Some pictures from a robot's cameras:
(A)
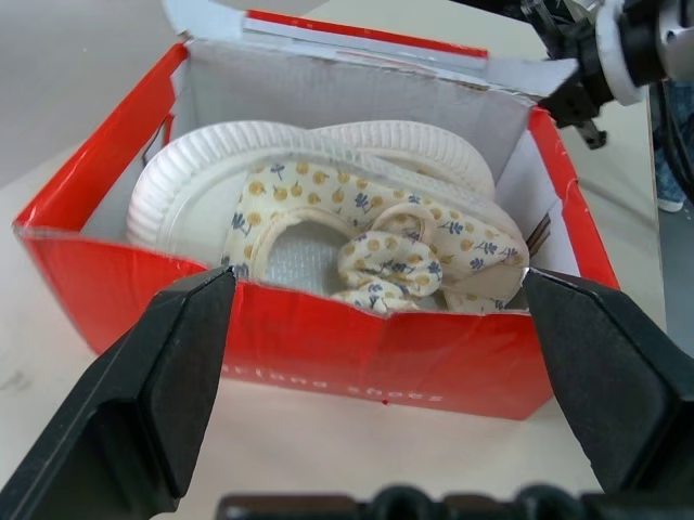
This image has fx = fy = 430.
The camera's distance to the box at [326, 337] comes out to 15 cm.
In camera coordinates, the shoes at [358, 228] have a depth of 17 cm.
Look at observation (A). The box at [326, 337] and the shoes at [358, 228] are 5 cm apart.
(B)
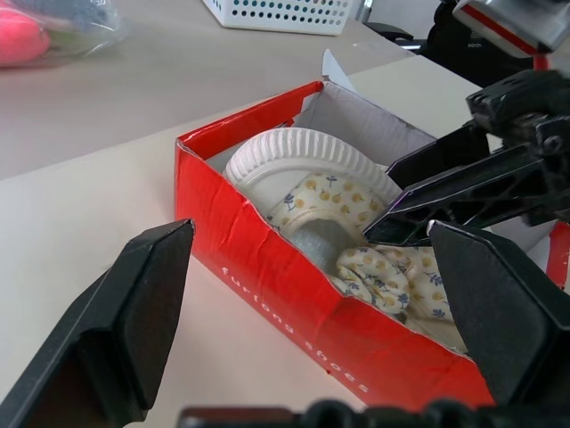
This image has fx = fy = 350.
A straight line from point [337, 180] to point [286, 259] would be 5 cm long.
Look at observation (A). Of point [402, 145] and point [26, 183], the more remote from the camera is point [26, 183].
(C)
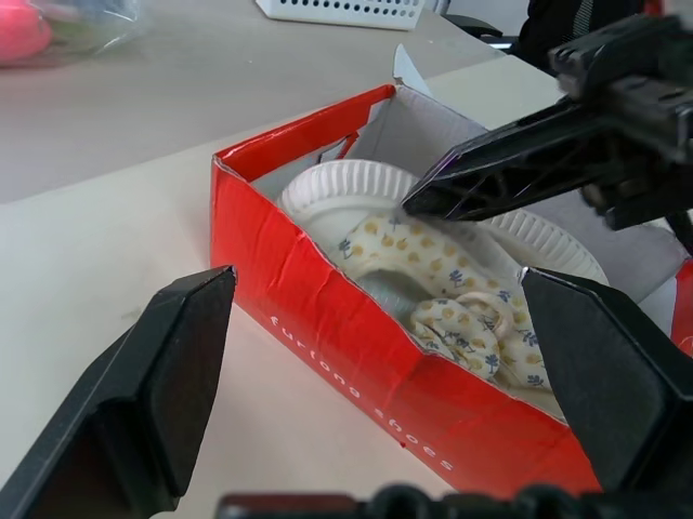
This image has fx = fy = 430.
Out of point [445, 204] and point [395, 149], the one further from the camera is point [395, 149].
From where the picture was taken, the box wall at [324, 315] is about 17 cm away.
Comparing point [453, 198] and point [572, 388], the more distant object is point [453, 198].
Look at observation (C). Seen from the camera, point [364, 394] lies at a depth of 18 cm.
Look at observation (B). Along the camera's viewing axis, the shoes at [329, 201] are 18 cm out.
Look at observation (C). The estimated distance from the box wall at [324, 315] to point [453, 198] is 7 cm.
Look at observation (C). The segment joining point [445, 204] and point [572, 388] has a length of 10 cm.
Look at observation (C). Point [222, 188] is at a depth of 18 cm.
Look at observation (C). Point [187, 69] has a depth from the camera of 36 cm.
